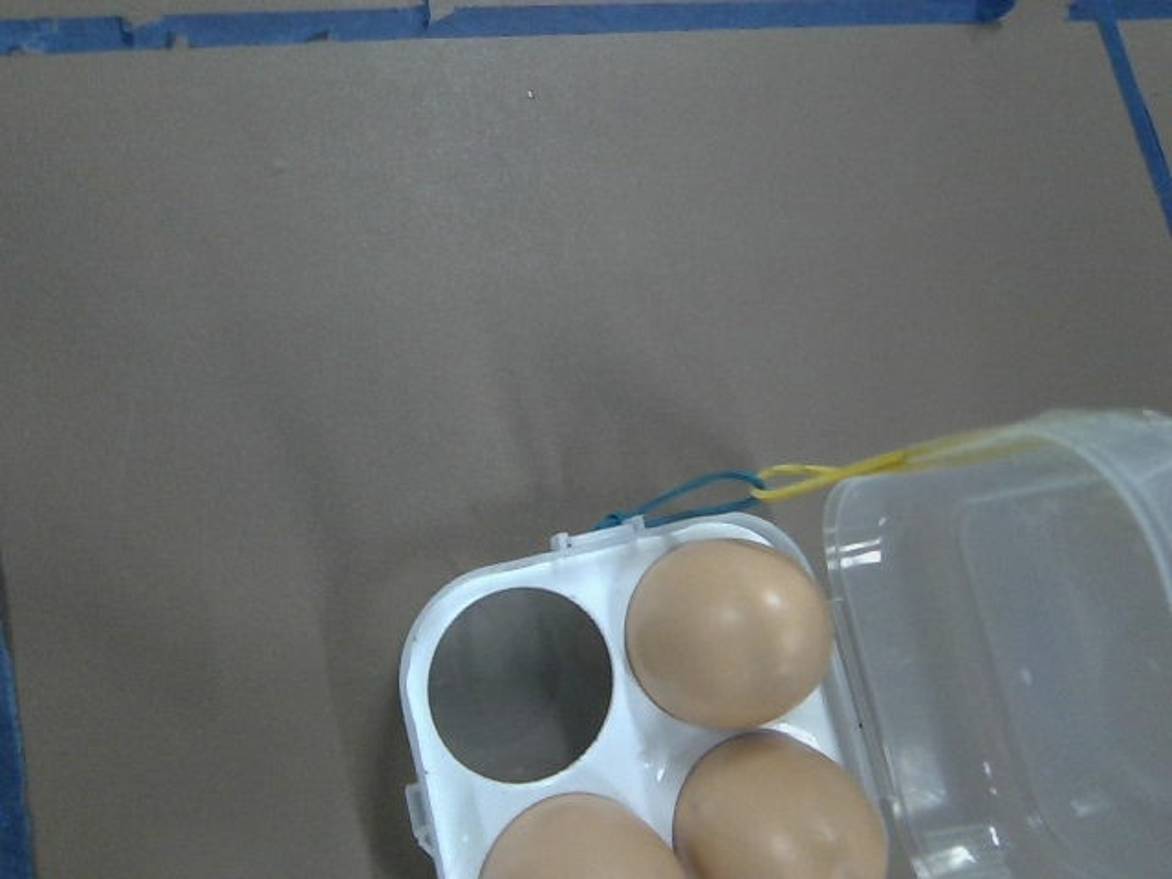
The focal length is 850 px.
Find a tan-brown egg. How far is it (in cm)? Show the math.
Position in the image: (729, 636)
Edge pixels: (627, 633), (832, 633)
Apparent span = 832 − 627 = 205 px
Actual span ≈ 4.6 cm
Distance = focal length × actual span ÷ apparent span = 850 × 4.6 ÷ 205 = 19.1 cm
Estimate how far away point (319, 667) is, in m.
0.21
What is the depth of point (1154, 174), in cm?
32.2
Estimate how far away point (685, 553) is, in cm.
19.8
